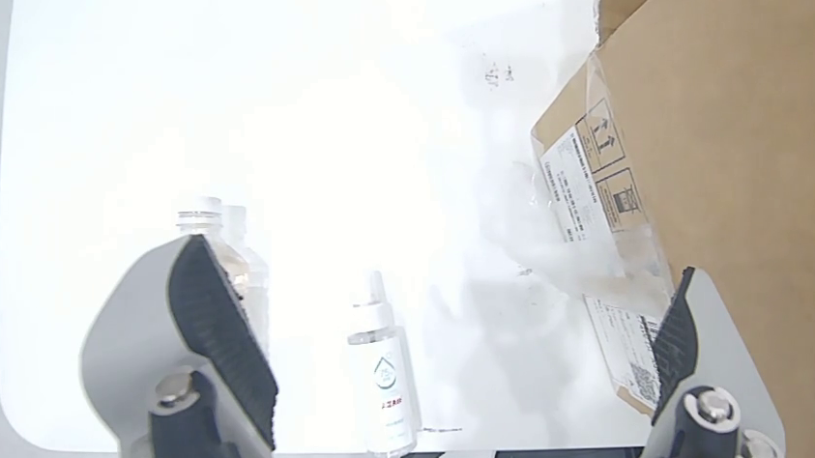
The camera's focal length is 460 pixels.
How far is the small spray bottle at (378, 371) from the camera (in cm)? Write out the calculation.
Actual size ≈ 13.1 cm
Endpoints: (361, 284), (395, 456)
Size in the image = √((395 − 361)² + (456 − 284)²) = 175 px
Depth = focal length × actual size ÷ size in the image = 460 × 13.1 ÷ 175 = 34.4 cm
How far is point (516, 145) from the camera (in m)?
0.39
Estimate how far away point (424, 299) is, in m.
0.38
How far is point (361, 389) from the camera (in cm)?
34.1
